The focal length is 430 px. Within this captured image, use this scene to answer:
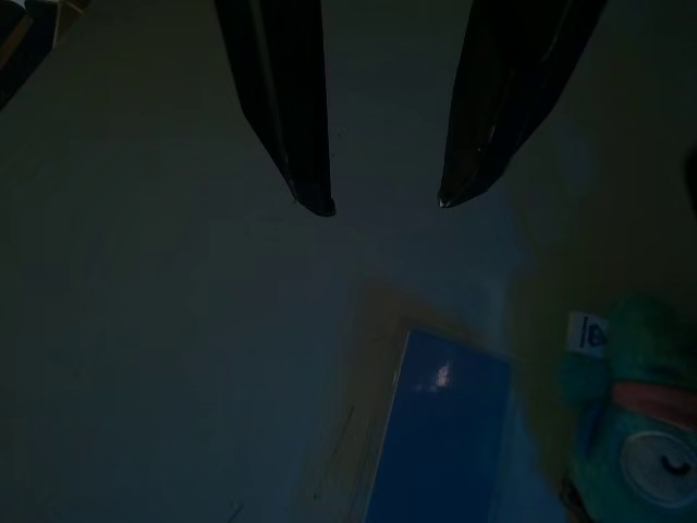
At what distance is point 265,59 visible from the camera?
0.223ft

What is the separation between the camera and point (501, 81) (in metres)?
0.071

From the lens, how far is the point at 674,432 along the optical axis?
0.166 meters

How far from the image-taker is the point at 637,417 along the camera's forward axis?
0.174m

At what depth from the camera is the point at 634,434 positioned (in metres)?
0.172

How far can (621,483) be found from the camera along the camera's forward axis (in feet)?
0.560

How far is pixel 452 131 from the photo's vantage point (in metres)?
0.101

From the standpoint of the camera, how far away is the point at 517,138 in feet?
0.263
